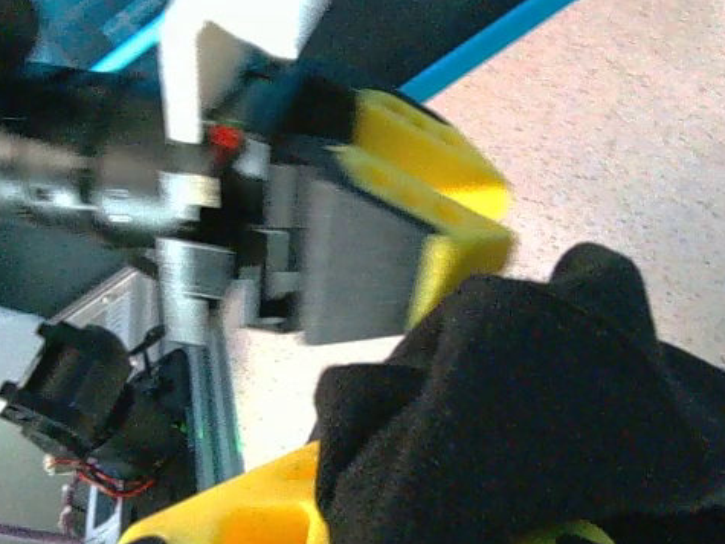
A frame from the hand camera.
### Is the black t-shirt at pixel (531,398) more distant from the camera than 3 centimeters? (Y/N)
Y

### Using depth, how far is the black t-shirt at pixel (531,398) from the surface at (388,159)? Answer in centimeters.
roughly 14.5 centimeters

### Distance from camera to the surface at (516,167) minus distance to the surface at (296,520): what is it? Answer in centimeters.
roughly 44.1 centimeters

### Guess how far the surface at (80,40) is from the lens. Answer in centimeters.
roughly 59.0 centimeters

